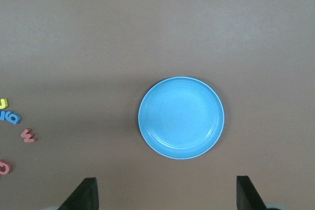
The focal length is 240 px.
Find: distance between gripper tips and the blue plate at pixel (181,118). Round it. -> 16 inches
